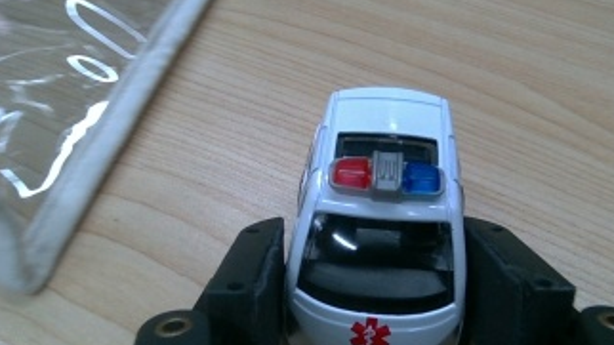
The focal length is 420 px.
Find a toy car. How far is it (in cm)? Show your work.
Pixel: (374, 283)
Opposite edges: (294, 228), (461, 236)
Size in pixels = √((461 - 294)² + (236 - 228)²) = 167 px
Physical size ≈ 3.3 cm
Distance = focal length · physical size / size in pixels = 420 · 3.3 / 167 = 8.3 cm
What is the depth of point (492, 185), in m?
0.13
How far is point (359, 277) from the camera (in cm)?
8.0
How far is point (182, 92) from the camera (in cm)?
15.2
